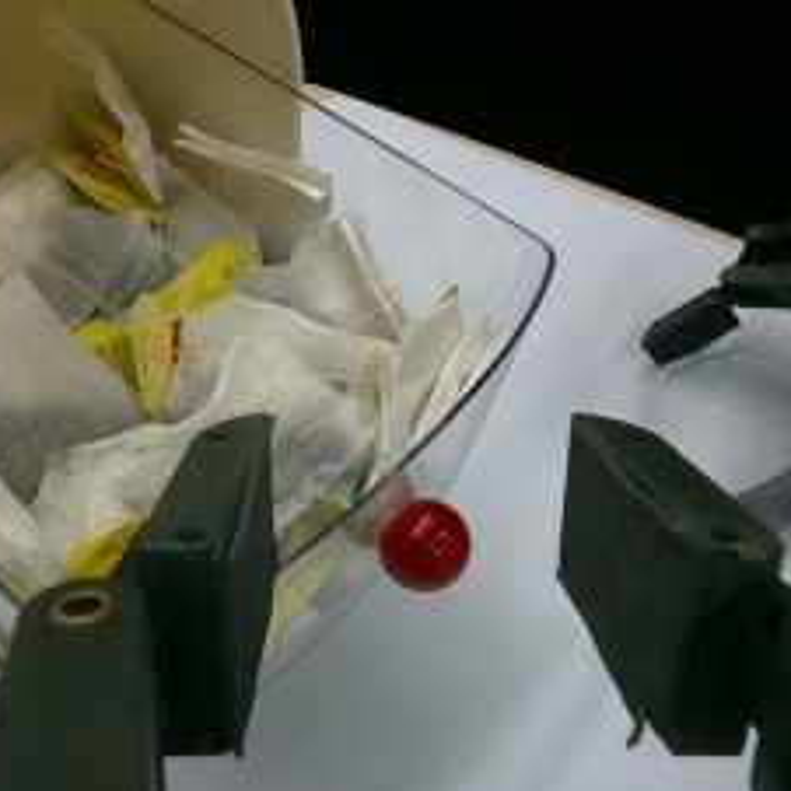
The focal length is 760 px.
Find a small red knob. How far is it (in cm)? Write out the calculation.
Location: (425, 547)
Edges: (392, 518), (460, 574)
Size in the image = sqrt((460 - 392)^2 + (574 - 518)^2) = 88 px
True size: about 1.6 cm
Distance = focal length * true size / size in the image = 760 * 1.6 / 88 = 13.8 cm
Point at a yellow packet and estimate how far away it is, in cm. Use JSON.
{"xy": [197, 288], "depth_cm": 17.8}
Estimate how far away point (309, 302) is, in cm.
18.3
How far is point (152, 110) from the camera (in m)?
0.205
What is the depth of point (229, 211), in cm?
19.5
